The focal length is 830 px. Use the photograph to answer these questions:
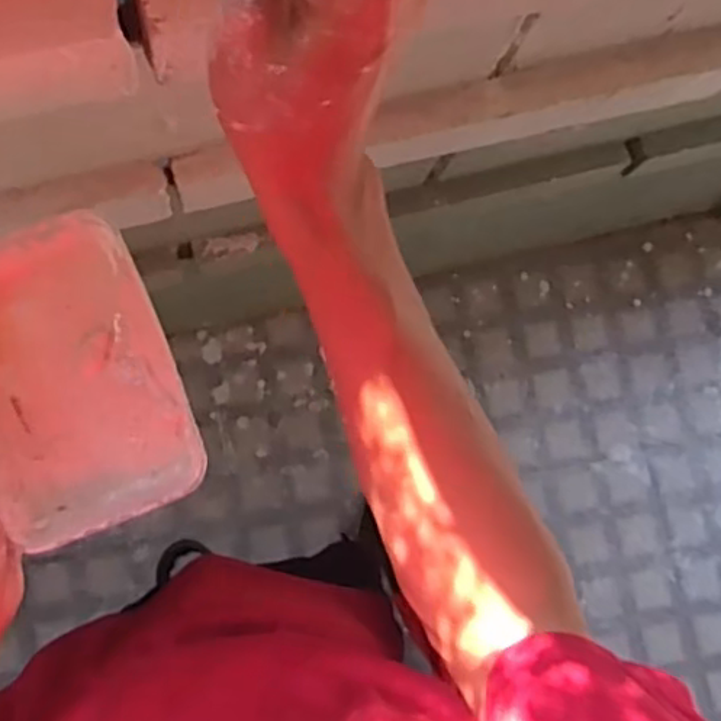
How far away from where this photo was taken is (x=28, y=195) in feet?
2.42

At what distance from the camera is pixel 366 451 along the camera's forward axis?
14.68 inches

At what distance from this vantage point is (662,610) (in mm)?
1629

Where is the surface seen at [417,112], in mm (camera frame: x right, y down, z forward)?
(54, -245, 822)

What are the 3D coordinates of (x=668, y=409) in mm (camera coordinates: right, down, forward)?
(590, 94, 1693)

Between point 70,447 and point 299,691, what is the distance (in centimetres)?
18.4

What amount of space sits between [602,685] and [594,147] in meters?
0.90

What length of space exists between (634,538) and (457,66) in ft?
3.73

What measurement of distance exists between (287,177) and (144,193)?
49.8cm

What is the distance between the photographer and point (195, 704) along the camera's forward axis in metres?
0.42

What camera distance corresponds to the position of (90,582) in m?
1.42

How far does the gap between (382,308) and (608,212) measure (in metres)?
1.40

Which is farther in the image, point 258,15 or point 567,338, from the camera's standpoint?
point 567,338

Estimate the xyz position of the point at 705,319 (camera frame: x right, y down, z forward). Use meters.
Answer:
(0.678, -0.083, 1.736)

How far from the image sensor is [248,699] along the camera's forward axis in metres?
0.42

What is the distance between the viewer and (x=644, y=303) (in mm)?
1718

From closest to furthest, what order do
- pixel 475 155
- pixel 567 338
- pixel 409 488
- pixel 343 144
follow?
pixel 343 144 < pixel 409 488 < pixel 475 155 < pixel 567 338

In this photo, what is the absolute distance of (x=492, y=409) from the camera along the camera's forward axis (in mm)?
1619

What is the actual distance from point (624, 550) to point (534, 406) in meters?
0.31

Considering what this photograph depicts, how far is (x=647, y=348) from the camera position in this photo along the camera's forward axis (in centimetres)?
171.8

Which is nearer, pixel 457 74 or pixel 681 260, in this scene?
pixel 457 74

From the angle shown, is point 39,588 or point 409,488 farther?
point 39,588

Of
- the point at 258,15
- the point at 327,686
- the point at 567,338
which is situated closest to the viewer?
the point at 258,15
